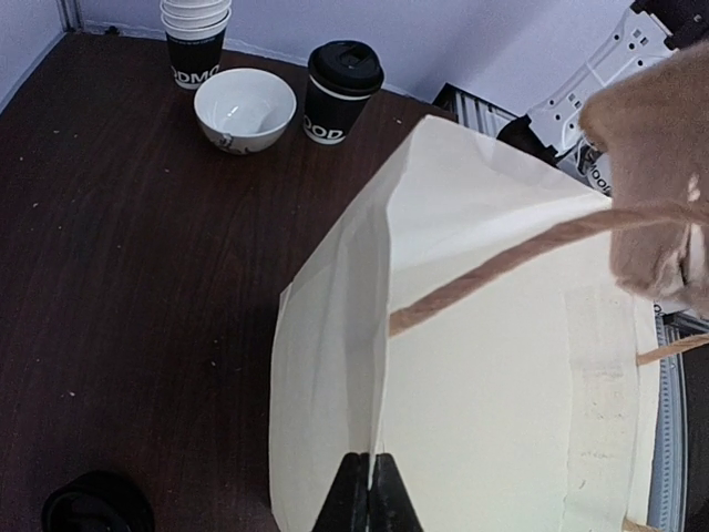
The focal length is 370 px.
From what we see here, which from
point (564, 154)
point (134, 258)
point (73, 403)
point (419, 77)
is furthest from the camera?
point (419, 77)

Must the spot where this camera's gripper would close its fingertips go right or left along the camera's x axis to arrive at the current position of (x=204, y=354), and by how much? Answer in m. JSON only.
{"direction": "left", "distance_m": 0.155}

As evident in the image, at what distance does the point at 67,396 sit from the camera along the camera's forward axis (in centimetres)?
26.8

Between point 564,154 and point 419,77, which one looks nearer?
point 564,154

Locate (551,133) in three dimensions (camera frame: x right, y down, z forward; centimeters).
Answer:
(20.9, -16.1, 36.2)

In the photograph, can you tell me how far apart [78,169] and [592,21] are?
0.764m

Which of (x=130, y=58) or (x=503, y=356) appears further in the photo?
(x=130, y=58)

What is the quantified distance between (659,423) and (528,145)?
55.0cm

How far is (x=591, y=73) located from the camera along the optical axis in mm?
295

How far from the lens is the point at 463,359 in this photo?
0.697 feet

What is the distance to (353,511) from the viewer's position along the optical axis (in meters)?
0.065

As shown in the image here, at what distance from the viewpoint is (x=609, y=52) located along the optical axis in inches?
10.53

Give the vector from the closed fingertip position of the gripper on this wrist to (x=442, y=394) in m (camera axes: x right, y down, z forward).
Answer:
(0.044, 0.014, 0.113)

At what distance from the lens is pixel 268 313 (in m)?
0.366

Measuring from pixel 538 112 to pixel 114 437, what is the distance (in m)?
0.555

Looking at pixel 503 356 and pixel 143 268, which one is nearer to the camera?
pixel 503 356

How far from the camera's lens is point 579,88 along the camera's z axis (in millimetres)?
311

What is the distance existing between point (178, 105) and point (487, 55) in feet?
1.603

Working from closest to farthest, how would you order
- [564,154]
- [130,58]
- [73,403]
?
[73,403]
[564,154]
[130,58]

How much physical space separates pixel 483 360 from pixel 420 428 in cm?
5.6

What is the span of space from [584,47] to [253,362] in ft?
2.241

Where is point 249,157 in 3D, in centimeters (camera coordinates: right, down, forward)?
(-13.9, -14.5, 42.2)

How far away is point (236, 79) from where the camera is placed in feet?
1.286

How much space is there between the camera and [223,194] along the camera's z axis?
394 mm

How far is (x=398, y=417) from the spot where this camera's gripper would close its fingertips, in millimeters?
107

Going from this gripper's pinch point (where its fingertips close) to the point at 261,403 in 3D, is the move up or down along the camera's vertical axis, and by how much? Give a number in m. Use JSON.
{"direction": "down", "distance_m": 0.067}

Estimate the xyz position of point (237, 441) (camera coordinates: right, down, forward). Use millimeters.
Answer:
(-118, 153, 312)
